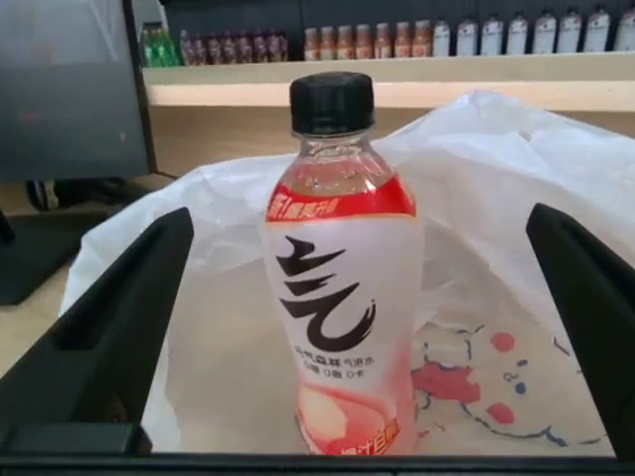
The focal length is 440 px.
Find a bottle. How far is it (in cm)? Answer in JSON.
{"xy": [343, 262], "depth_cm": 15.0}
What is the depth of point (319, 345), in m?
0.172
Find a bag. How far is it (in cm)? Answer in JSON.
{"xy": [490, 156], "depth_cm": 18.8}
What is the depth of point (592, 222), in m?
0.189
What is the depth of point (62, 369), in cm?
7.2
